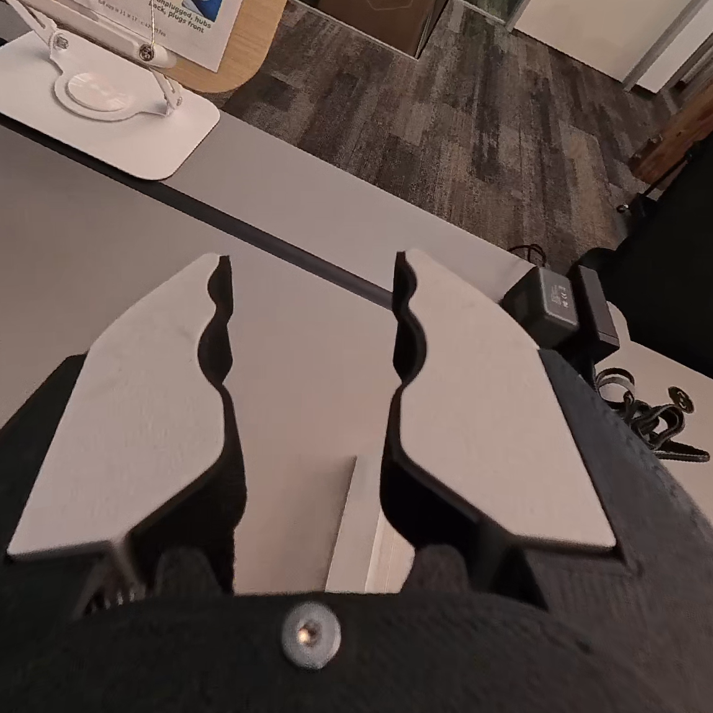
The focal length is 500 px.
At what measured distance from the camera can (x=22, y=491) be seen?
6.8 centimetres

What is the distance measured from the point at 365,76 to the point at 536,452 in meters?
2.507

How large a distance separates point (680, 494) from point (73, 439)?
0.086 m

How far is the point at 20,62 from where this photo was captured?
45.2cm

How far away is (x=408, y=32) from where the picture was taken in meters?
2.369

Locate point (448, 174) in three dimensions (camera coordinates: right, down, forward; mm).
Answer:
(370, -772, 2014)

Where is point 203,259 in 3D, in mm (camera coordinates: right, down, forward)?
(-38, -25, 117)

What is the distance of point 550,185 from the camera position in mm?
2296

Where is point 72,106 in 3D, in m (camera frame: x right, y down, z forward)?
(-0.287, -0.253, 0.447)

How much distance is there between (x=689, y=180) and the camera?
664mm

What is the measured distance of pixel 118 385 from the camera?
84 millimetres

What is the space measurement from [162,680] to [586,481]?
0.187ft

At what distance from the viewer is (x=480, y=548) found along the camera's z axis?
0.229ft

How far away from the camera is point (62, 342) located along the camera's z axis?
34.8 cm

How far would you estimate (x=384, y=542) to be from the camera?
1.235ft
